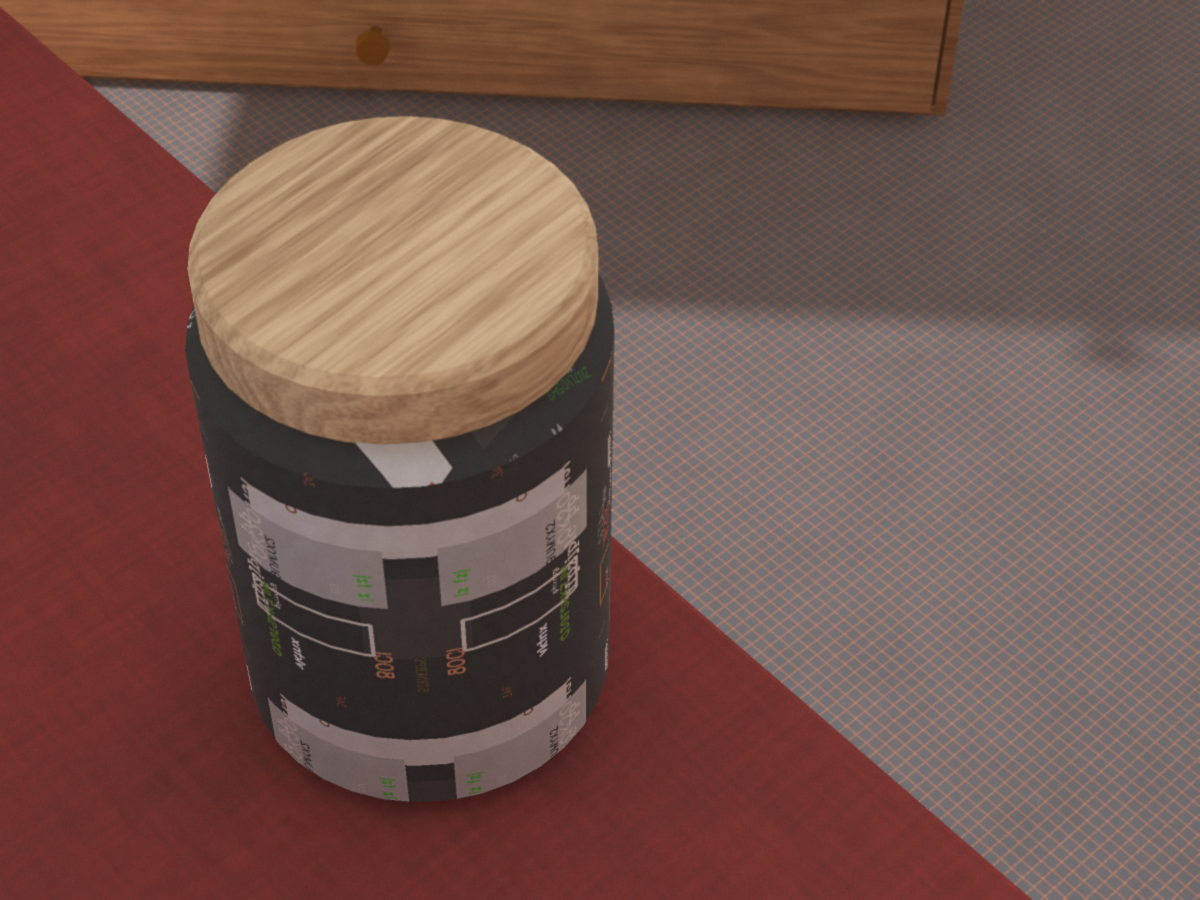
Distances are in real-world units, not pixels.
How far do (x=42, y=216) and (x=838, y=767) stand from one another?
0.24 metres

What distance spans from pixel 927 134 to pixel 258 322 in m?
1.40

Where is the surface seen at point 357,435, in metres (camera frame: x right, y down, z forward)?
(-0.038, -0.002, 0.326)

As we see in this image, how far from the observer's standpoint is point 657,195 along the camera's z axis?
1619 millimetres

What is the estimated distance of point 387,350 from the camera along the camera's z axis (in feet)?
1.06

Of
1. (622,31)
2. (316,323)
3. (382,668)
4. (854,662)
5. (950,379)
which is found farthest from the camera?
(622,31)

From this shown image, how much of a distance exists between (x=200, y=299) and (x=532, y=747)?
114mm

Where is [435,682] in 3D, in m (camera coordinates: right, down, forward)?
(-0.029, 0.041, 0.369)

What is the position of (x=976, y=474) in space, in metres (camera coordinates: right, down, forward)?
(0.256, 0.017, 1.428)

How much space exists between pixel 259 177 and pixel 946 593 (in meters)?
1.06

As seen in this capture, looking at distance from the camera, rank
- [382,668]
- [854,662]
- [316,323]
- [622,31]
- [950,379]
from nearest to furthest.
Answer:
[316,323], [382,668], [854,662], [950,379], [622,31]

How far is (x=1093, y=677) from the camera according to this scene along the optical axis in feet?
4.31

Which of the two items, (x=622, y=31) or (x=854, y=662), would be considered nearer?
(x=854, y=662)

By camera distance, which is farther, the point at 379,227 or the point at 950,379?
the point at 950,379

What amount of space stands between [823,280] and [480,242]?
123.5 centimetres

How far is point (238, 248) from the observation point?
33.7cm

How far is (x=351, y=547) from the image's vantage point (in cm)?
34.2

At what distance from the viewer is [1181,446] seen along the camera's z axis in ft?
4.75

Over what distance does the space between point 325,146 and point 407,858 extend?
0.442 ft

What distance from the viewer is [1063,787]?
1260mm

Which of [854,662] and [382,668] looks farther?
[854,662]

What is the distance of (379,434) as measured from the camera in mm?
325

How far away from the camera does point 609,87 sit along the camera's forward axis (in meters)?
1.67
